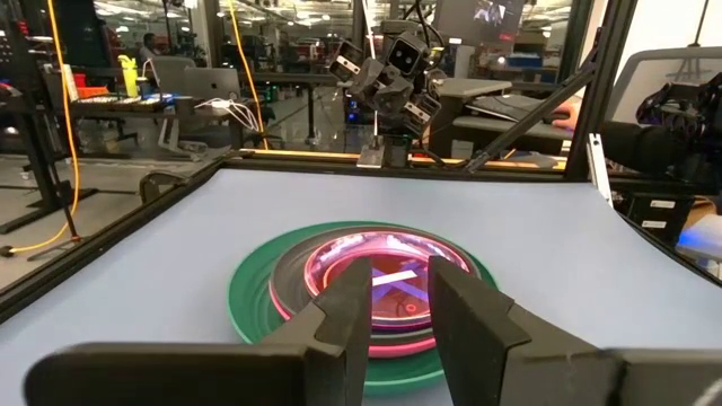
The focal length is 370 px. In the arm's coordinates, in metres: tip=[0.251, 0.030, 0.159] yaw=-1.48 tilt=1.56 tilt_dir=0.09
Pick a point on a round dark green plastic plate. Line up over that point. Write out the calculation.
Round dark green plastic plate: at (397, 376)
Going straight down, the gripper lands: below the picture
Error right in the picture ≈ 0.020 m
Error up in the picture ≈ 0.097 m
Picture right, in the arm's axes = (cos(yaw), sin(yaw)) = (cos(-1.48), sin(-1.48)) = (0.091, -0.996)
Picture up, in the arm's axes = (-sin(yaw), cos(yaw)) = (0.996, 0.091)
Move = error right × picture right + error up × picture up = 0.020 × (0.091, -0.996) + 0.097 × (0.996, 0.091) = (0.098, -0.011) m
Target = tip + move = (0.251, 0.030) + (0.098, -0.011) = (0.349, 0.019) m
Distance to move = √(0.098² + (-0.011)²) = 0.099 m
Lined up before moving (within 0.02 m)? 0.099 ≥ 0.02, so no
